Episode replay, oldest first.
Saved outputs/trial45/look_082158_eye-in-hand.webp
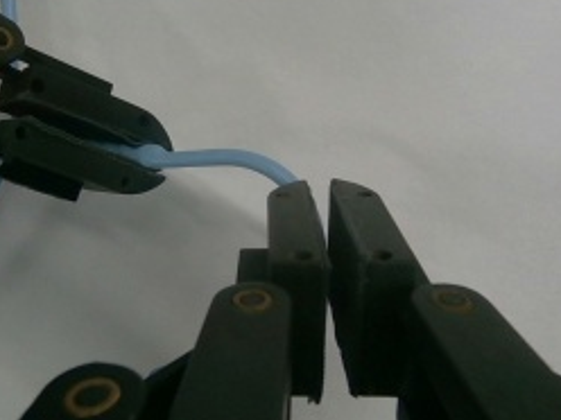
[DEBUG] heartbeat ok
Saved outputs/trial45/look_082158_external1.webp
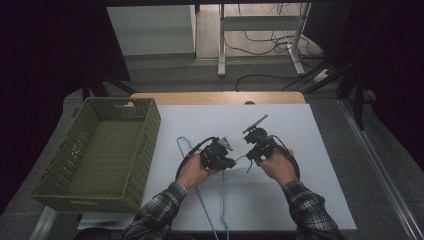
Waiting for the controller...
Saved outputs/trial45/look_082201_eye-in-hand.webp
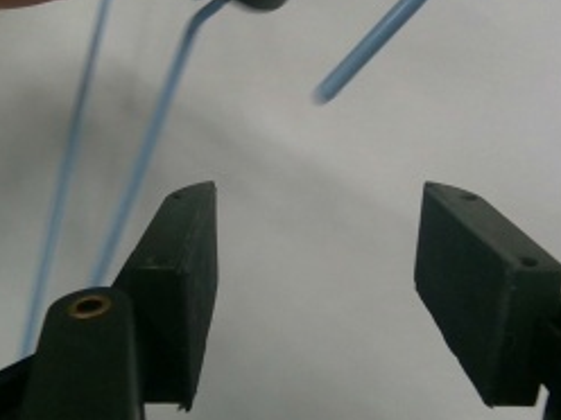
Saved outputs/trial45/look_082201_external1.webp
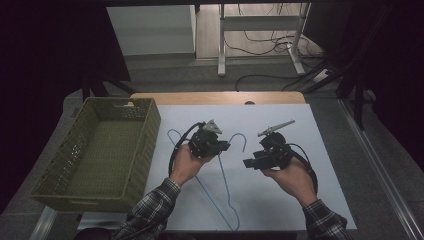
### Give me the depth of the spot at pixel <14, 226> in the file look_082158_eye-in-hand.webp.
About 17.3 cm

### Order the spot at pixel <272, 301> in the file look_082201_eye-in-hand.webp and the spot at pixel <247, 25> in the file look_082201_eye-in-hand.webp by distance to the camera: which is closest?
The spot at pixel <272, 301> in the file look_082201_eye-in-hand.webp

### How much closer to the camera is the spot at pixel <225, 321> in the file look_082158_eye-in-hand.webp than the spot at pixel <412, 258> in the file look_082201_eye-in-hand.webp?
15.8 cm

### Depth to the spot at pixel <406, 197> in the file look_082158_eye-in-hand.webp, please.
About 16.8 cm

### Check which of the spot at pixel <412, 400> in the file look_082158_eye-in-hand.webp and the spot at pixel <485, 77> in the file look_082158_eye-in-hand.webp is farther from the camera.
The spot at pixel <485, 77> in the file look_082158_eye-in-hand.webp

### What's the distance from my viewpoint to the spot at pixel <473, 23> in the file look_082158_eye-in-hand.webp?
About 16.9 cm

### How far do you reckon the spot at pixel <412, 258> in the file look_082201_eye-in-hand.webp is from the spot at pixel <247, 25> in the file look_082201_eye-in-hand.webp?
About 15.9 cm

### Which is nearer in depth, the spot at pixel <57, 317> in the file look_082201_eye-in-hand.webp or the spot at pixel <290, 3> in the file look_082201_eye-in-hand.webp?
The spot at pixel <57, 317> in the file look_082201_eye-in-hand.webp

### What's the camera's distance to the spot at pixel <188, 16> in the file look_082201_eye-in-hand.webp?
About 28.8 cm

